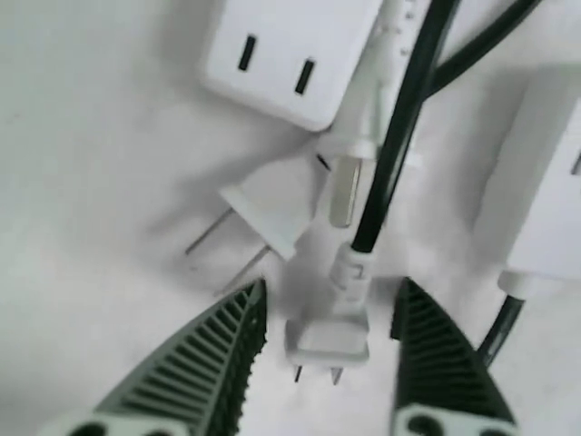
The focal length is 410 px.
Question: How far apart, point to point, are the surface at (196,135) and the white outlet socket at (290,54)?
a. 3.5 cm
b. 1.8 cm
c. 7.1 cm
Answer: a

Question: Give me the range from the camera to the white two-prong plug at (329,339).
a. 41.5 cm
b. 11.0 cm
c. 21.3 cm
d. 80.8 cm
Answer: b

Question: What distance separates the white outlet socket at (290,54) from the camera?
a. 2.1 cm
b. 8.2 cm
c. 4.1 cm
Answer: b

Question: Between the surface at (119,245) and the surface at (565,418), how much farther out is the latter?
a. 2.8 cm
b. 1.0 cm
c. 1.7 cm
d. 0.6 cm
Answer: a

